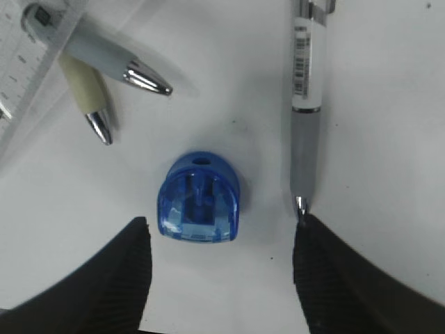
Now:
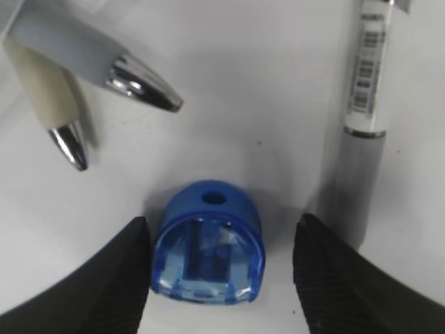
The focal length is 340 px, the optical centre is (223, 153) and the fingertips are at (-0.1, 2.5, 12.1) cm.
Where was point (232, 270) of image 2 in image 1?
[217, 215]
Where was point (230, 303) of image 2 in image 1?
[217, 241]
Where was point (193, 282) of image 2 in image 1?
[189, 225]
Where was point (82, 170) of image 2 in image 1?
[108, 144]
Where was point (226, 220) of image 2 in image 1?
[210, 175]
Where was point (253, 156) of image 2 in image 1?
[230, 132]
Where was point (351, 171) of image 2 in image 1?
[299, 138]
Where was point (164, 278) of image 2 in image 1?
[168, 223]
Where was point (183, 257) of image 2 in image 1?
[180, 205]
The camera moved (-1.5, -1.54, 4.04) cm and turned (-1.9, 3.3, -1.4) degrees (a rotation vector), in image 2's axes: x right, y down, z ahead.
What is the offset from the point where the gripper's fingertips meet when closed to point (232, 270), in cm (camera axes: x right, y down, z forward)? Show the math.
Same point in image 1: (217, 215)
Lens distortion: small
With the camera's turn undone = (217, 215) rotated by (1.9, -3.3, 1.4) degrees = (196, 203)
Disparity in y = 203 - 270 = -67 px
Pixels from centre = 203 - 153 = 50 px
Depth = (focal length × move down - pixels from centre × move ahead) / disparity = (340 × (-1.54) - 50 × 4.04) / (-67) = (-523.6 - 202) / (-67) = -725.6 / (-67) = 10.8 cm
Right of the camera = (x - centre x) × depth / focal length = (232 - 223) × 10.8 / 340 = 0.3 cm
Down from the camera = (y - centre y) × depth / focal length = (270 - 153) × 10.8 / 340 = 3.7 cm
From the fingertips = (right, down, depth) - fingertips = (0.3, 3.7, 10.8) - (-0.1, 2.5, 12.1) = (0.4, 1.2, -1.3) cm
Between the fingers? yes
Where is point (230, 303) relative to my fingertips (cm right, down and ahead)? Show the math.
Same point in image 1: (217, 241)
Lens distortion: small
With the camera's turn undone = (217, 241) rotated by (1.9, -3.3, 1.4) degrees = (195, 229)
Disparity in y = 229 - 303 = -74 px
Pixels from centre = 229 - 153 = 76 px
Depth = (focal length × move down - pixels from centre × move ahead) / disparity = (340 × (-1.54) - 76 × 4.04) / (-74) = (-523.6 - 307.04) / (-74) = -830.64 / (-74) = 11.2 cm
Right of the camera = (x - centre x) × depth / focal length = (230 - 223) × 11.2 / 340 = 0.2 cm
Down from the camera = (y - centre y) × depth / focal length = (303 - 153) × 11.2 / 340 = 4.9 cm
From the fingertips = (right, down, depth) - fingertips = (0.2, 4.9, 11.2) - (-0.1, 2.5, 12.1) = (0.3, 2.4, -0.9) cm
Between the fingers? maybe
